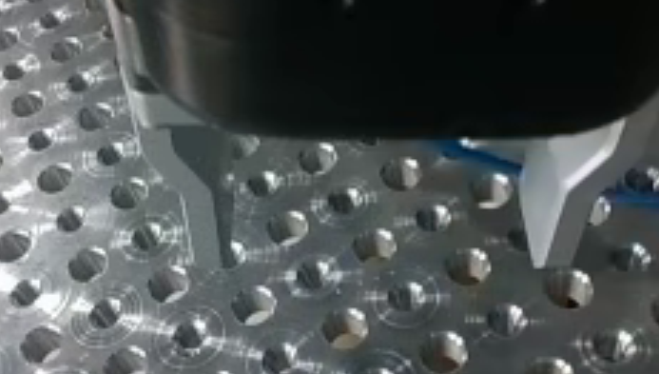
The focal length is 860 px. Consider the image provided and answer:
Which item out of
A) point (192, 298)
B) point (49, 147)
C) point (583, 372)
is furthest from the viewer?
point (49, 147)

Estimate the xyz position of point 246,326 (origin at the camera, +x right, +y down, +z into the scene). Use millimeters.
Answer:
(-17, 29, 176)

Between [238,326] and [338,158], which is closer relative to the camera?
[238,326]

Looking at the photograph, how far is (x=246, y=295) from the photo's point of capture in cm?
18.1

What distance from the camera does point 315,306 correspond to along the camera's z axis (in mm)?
177

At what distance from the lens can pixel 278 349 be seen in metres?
0.173

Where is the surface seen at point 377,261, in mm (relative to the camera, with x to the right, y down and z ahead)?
(10, 16, 181)

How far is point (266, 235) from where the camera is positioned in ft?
0.620

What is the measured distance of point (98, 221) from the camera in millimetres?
198

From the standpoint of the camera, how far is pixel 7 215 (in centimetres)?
20.3

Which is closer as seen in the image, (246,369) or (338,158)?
(246,369)

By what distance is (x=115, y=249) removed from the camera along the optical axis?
0.631 feet

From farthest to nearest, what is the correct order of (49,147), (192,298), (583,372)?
1. (49,147)
2. (192,298)
3. (583,372)

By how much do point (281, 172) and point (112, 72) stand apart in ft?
0.197

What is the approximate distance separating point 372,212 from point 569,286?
0.144 ft

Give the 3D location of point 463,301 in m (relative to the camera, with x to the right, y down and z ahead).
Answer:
(0.027, 0.023, 0.173)

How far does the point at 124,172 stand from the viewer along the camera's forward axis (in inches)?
8.10

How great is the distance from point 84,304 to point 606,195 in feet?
0.371

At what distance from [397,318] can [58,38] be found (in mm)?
129

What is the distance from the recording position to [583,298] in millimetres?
173
